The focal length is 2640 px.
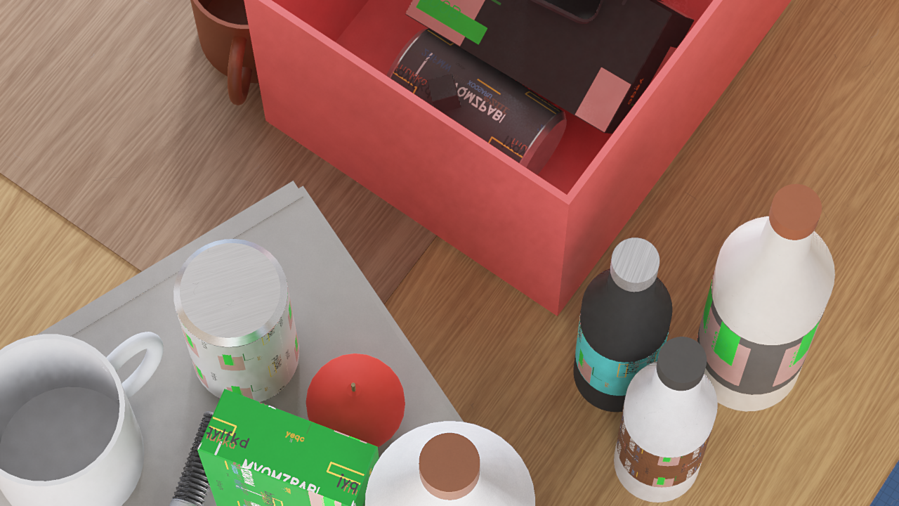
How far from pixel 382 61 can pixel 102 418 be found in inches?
17.31

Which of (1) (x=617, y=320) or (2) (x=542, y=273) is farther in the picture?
(2) (x=542, y=273)

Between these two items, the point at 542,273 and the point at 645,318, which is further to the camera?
the point at 542,273

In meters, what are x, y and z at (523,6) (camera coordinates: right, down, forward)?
(0.052, -0.173, 1.858)

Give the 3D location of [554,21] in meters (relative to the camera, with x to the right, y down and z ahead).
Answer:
(0.074, -0.162, 1.850)

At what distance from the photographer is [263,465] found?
1.42 m

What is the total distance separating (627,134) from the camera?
170.8cm

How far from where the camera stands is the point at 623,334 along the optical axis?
5.628 feet

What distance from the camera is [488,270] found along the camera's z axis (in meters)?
1.90

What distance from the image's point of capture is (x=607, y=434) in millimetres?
1853

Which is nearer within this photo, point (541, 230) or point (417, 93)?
point (541, 230)

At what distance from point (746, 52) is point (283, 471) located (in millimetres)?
648

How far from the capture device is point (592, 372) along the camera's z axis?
1.79m

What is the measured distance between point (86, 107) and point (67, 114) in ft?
0.05

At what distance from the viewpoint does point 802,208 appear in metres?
1.59

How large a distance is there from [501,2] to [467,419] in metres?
0.29

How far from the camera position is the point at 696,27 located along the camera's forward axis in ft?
5.63

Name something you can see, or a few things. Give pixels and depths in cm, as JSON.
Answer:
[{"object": "can", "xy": [237, 319], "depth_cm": 151.4}]
